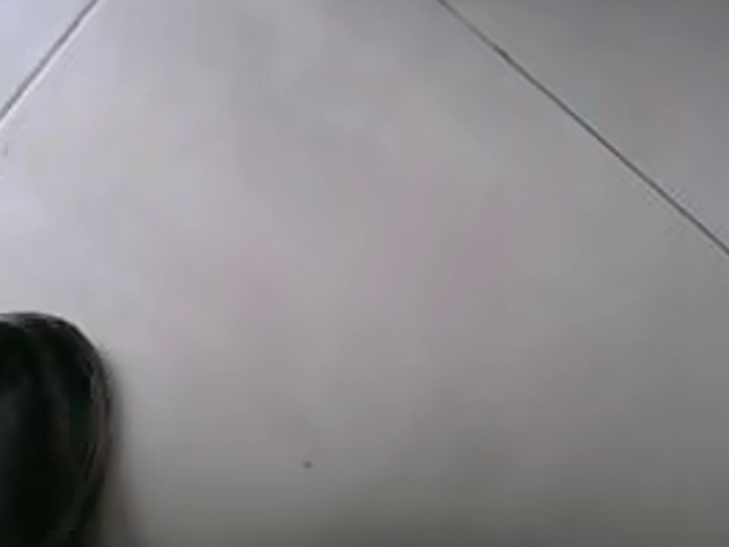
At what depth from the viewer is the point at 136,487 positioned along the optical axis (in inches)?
24.28

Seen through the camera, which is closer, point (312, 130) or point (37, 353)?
point (37, 353)

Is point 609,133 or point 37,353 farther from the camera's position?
point 609,133

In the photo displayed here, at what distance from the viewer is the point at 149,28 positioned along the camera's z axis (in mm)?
598

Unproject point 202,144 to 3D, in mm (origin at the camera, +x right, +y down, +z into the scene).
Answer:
(-89, -71, 606)

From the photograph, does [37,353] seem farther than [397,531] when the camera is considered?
No

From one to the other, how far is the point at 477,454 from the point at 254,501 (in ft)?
0.430

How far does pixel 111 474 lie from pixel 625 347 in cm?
30.3

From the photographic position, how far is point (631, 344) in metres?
0.645

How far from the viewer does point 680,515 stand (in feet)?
2.187

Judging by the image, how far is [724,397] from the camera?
0.660m

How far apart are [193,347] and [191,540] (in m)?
0.111

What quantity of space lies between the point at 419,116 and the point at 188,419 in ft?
0.699

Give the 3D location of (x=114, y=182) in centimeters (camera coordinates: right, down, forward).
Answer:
(-13.7, -5.0, 60.2)

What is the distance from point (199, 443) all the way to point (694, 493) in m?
0.298

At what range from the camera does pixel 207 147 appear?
60.7cm

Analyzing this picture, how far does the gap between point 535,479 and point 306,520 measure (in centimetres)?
13.6

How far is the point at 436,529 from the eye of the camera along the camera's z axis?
2.108 ft

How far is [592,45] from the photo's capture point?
2.083 feet

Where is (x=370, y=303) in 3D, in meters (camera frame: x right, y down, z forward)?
(0.003, 0.017, 0.623)

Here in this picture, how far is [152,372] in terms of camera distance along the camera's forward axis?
0.613 meters
